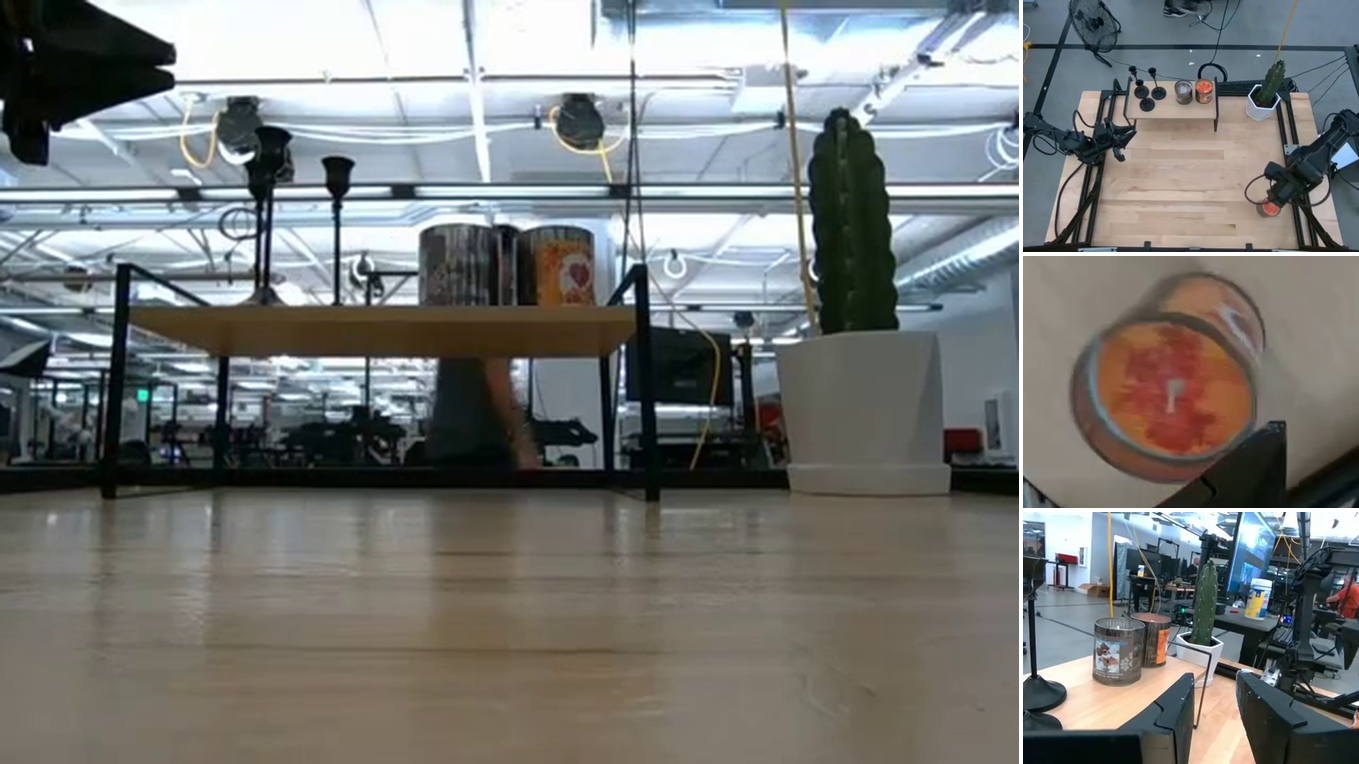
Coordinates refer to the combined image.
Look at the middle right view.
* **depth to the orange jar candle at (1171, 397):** 8.0 inches
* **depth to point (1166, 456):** 8.5 inches
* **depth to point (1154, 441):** 8.4 inches
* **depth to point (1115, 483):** 13.3 inches
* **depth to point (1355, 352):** 10.5 inches
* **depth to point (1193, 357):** 7.7 inches
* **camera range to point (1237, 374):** 7.8 inches
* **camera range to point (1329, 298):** 10.1 inches
